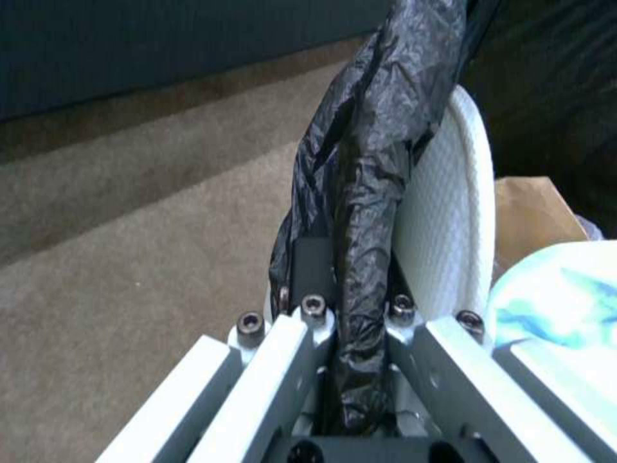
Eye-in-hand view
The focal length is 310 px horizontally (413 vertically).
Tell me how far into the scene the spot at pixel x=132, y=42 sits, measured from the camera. Approximately 30.6 cm.
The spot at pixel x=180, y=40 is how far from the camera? 33.6 cm or so.
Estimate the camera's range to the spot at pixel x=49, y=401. Depth: 36.9 cm.
